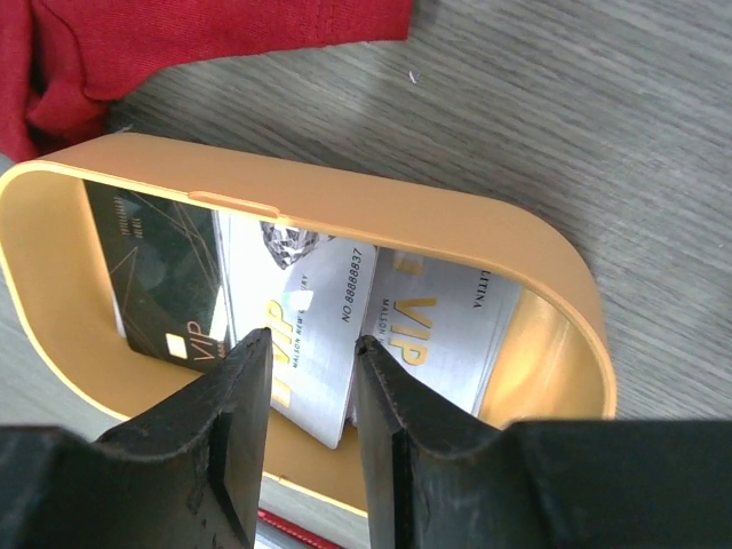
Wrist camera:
Query: Could you figure out which of the point at (397, 395) and the point at (294, 205) is farther away?
Result: The point at (294, 205)
Query: Pick the nearer of the point at (671, 64) and the point at (109, 363).
Result: The point at (671, 64)
Query: Could you figure out which of the point at (154, 203) and the point at (647, 90) is farther away?
Result: The point at (154, 203)
Query: Checking: how far is the point at (675, 76) from my camera right now? [centimetres] Roughly is fine.
Result: 12cm
Query: How far from the point at (154, 203) is the point at (294, 205)? [centimetres] Roughly is fine.
Result: 6cm
Query: how far the point at (397, 395) from the point at (671, 64)
[centimetres] Roughly is fine.
Result: 9cm
Query: Q: distance between the point at (109, 363) and the point at (675, 76)? [centimetres] Roughly is fine.
Result: 20cm
